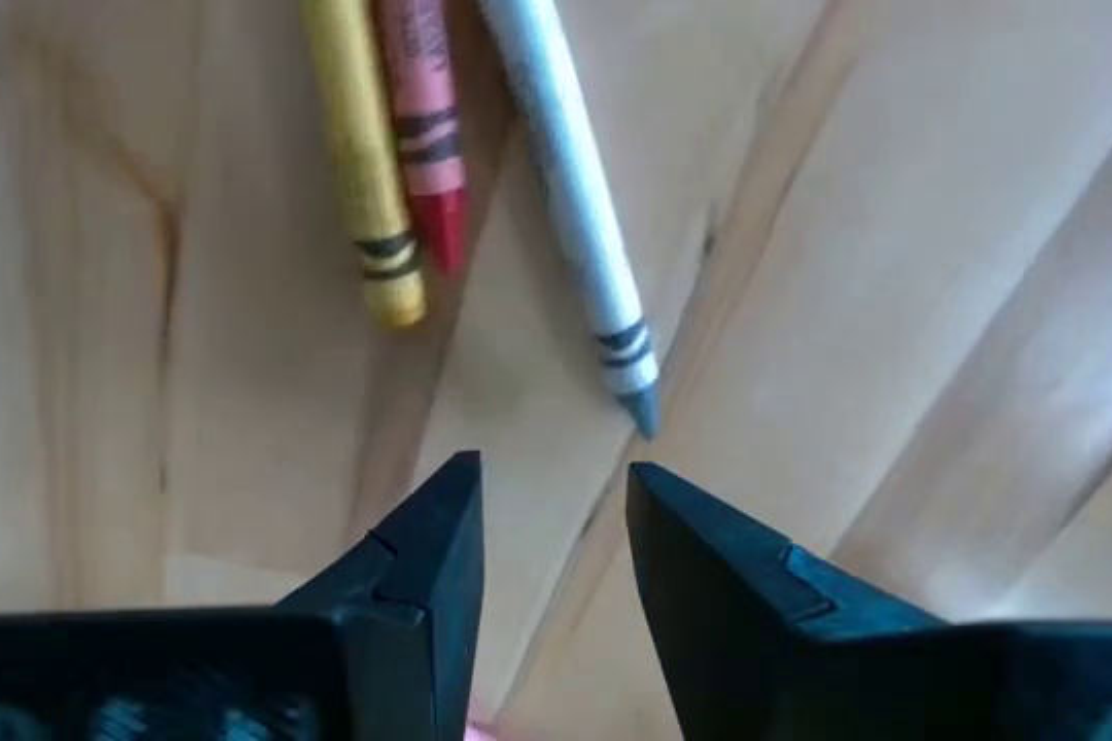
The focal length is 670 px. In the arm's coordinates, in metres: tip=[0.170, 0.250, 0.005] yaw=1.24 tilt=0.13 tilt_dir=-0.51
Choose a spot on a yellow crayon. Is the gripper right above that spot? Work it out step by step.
Yellow crayon: pixel (402, 307)
Spot straight below the gripper: (568, 432)
Gap right in the picture ≈ -0.027 m
Gap up in the picture ≈ 0.028 m
Picture right, in the arm's axes = (cos(yaw), sin(yaw)) = (cos(1.24), sin(1.24)) = (0.325, 0.946)
Picture up, in the arm's axes = (-sin(yaw), cos(yaw)) = (-0.946, 0.325)
Move = gap right · picture right + gap up · picture up = -0.027 · (0.325, 0.946) + 0.028 · (-0.946, 0.325) = (-0.035, -0.016) m
Goal = tip + move = (0.170, 0.250) + (-0.035, -0.016) = (0.135, 0.234) m
Distance to move = √((-0.035)² + (-0.016)²) = 0.038 m
Lined up (within 0.02 m)? 0.038 ≥ 0.02, so no
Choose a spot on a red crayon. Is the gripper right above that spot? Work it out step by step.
Red crayon: pixel (417, 48)
Spot straight below the gripper: (568, 432)
Gap right in the picture ≈ -0.023 m
Gap up in the picture ≈ 0.064 m
Picture right, in the arm's axes = (cos(yaw), sin(yaw)) = (cos(1.24), sin(1.24)) = (0.325, 0.946)
Picture up, in the arm's axes = (-sin(yaw), cos(yaw)) = (-0.946, 0.325)
Move = gap right · picture right + gap up · picture up = -0.023 · (0.325, 0.946) + 0.064 · (-0.946, 0.325) = (-0.068, -0.001) m
Goal = tip + move = (0.170, 0.250) + (-0.068, -0.001) = (0.102, 0.249) m
Distance to move = √((-0.068)² + (-0.001)²) = 0.068 m
Lined up (within 0.02 m)? 0.068 ≥ 0.02, so no
